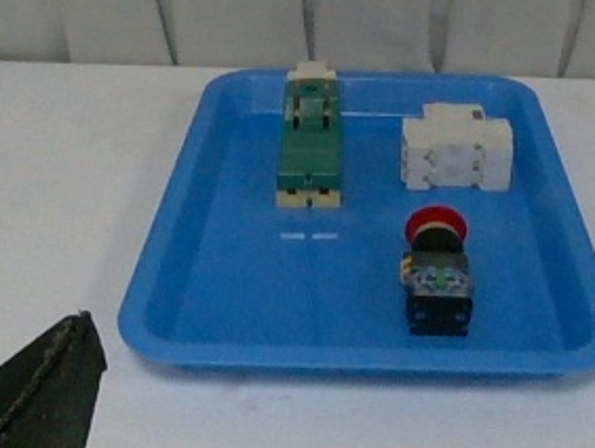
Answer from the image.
**Question:** Which is farther from the spot the photo was taken from, pixel (325, 387) or pixel (285, 189)? Use a full sentence.
**Answer:** From the camera's viewpoint, the farther of pixel (325, 387) and pixel (285, 189) is pixel (285, 189).

**Question:** Need depth of pixel (114, 366) from the camera. Round it. Use a full sentence.
**Answer:** Measured from the camera, pixel (114, 366) is 47 cm away.

**Question:** How far apart, point to point, are pixel (146, 163) and pixel (180, 233)? Round it. Use a full sentence.
**Answer:** The estimated distance from pixel (180, 233) to pixel (146, 163) is 13 cm.

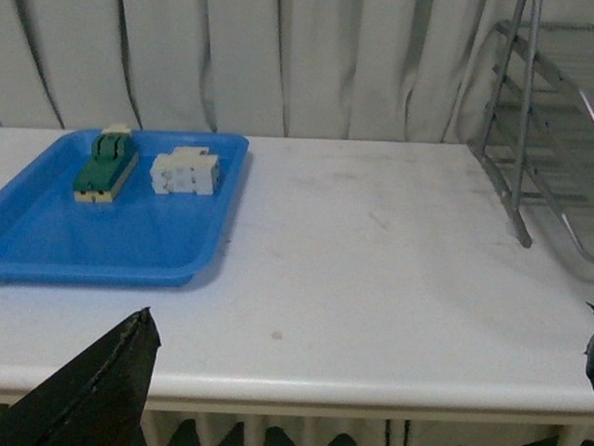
**Question:** Which is farther from the spot the photo was taken from, pixel (39, 76) or pixel (337, 274)? Use a full sentence.
**Answer:** From the camera's viewpoint, the farther of pixel (39, 76) and pixel (337, 274) is pixel (39, 76).

**Question:** Need depth of pixel (369, 121) from the camera. Round it. Use a full sentence.
**Answer:** Measured from the camera, pixel (369, 121) is 78 cm away.

**Question:** How far apart, point to point, are pixel (39, 85) and pixel (365, 263)? Round it. Use a full sentence.
**Answer:** The estimated distance from pixel (365, 263) to pixel (39, 85) is 56 cm.

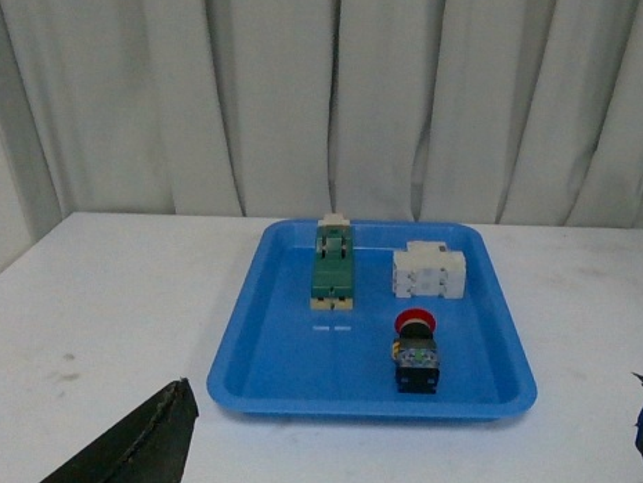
**Question:** Which is farther from the spot the photo was taken from, pixel (375, 469) or pixel (50, 74)? Use a full sentence.
**Answer:** From the camera's viewpoint, the farther of pixel (375, 469) and pixel (50, 74) is pixel (50, 74).

**Question:** Need depth of pixel (112, 255) from the camera. Round it. Use a full sentence.
**Answer:** Measured from the camera, pixel (112, 255) is 70 cm away.

**Question:** How far apart, point to point, are pixel (285, 181) and pixel (155, 461)? Round it. Use a full sentence.
**Answer:** The estimated distance from pixel (155, 461) to pixel (285, 181) is 66 cm.

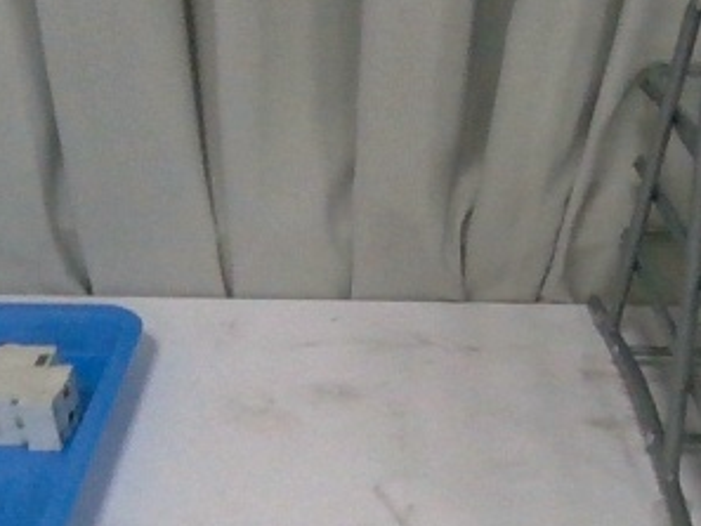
**Question:** Need depth of pixel (518, 472) from the camera. Round it. Use a full sentence.
**Answer:** Measured from the camera, pixel (518, 472) is 55 cm away.

**Question:** How far apart, point to point, are pixel (518, 472) and pixel (374, 3)? Round it. Use a full sentence.
**Answer:** The estimated distance from pixel (374, 3) to pixel (518, 472) is 30 cm.

